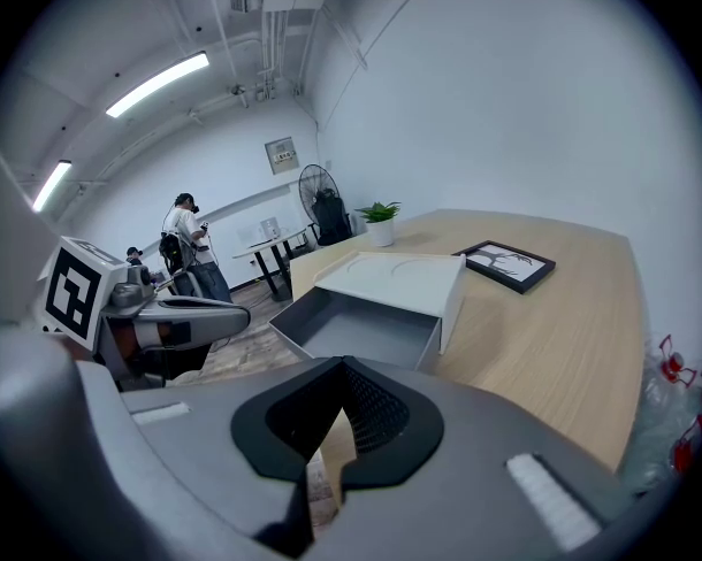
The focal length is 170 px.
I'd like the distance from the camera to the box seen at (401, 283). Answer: about 25.3 cm
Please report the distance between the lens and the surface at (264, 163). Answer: about 228.7 cm
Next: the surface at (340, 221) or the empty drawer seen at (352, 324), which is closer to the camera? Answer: the empty drawer seen at (352, 324)
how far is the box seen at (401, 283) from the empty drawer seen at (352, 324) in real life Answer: about 10.8 cm
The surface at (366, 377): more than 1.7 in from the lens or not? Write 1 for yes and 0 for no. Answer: 1
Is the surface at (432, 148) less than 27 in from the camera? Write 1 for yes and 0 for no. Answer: 0
